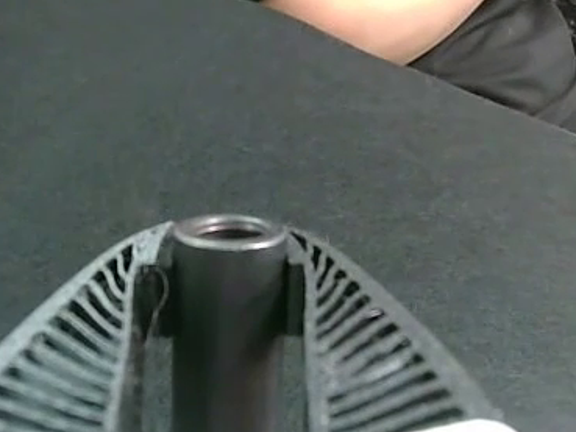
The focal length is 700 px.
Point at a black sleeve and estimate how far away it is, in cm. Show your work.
Location: (225, 320)
Edges: (168, 332), (283, 335)
Apparent size = √((283 - 168)² + (335 - 332)²) = 115 px
Actual size ≈ 2.0 cm
Distance from the camera = focal length × actual size / apparent size = 700 × 2.0 / 115 = 12.2 cm
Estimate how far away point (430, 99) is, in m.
0.40
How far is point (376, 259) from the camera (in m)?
0.29
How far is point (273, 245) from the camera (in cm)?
11.8
